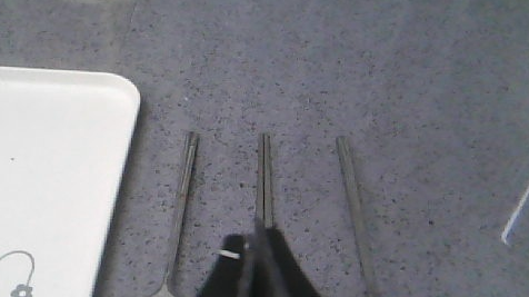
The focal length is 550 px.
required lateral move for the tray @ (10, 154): left
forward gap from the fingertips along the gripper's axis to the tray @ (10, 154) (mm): 253
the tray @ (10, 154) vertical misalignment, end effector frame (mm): 83 down
